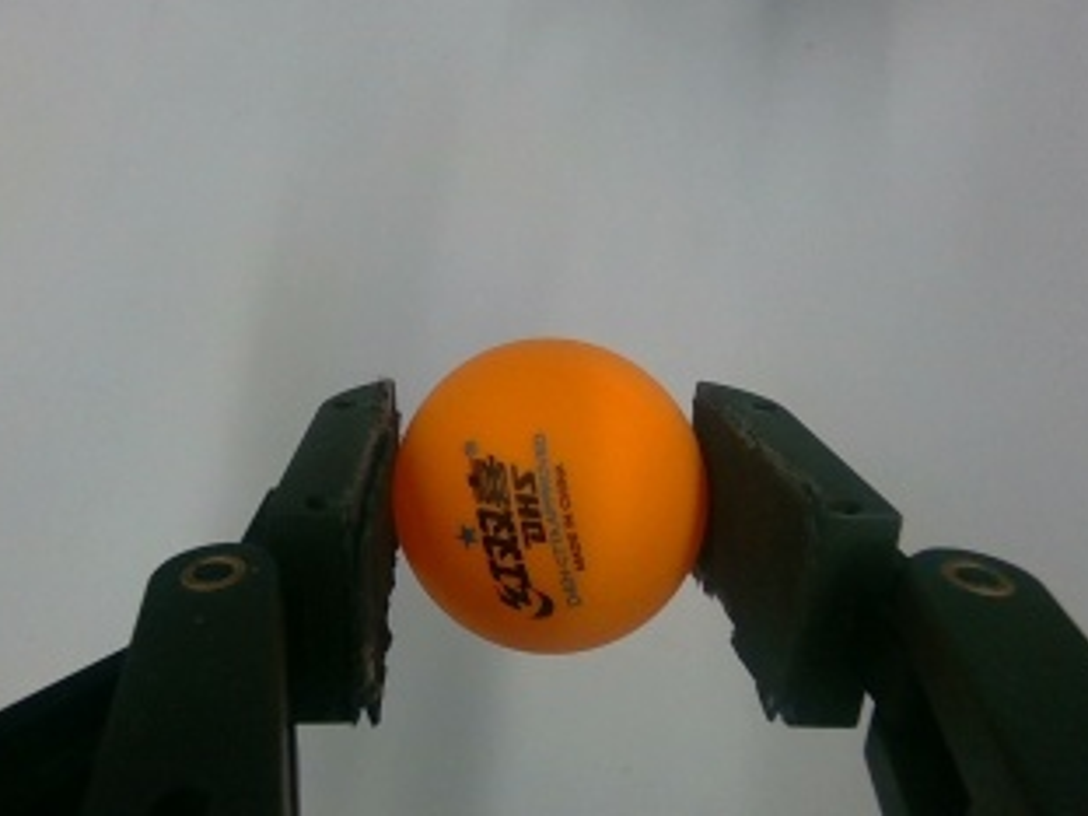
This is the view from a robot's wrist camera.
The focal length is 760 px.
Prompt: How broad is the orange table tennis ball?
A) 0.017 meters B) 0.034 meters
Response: B) 0.034 meters

